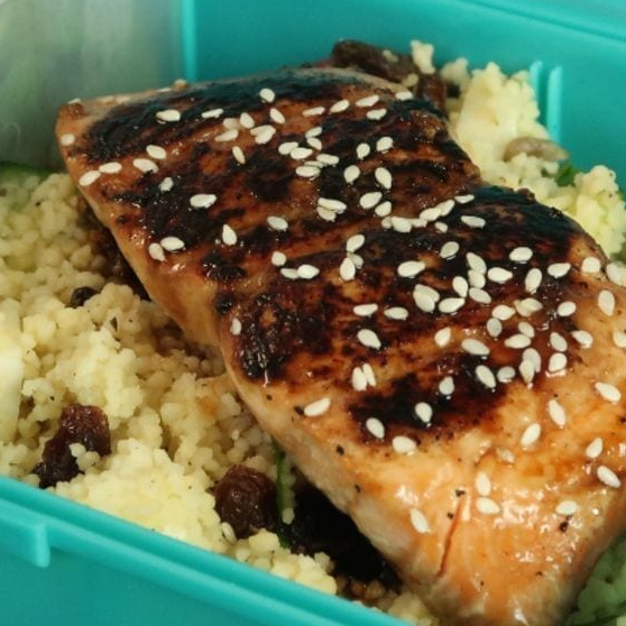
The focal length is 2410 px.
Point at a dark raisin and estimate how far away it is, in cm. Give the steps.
Position in the image: (67, 435)
Endpoints: (40, 486), (99, 406)
Size in pixels = sqrt((99 - 40)**2 + (486 - 406)**2) = 99 px
Real size ~ 1.5 cm
Depth = focal length * real size / size in pixels = 2410 * 1.5 / 99 = 36.5 cm
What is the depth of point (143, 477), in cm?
35.0
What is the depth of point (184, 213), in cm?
38.1
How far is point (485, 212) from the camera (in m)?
0.37
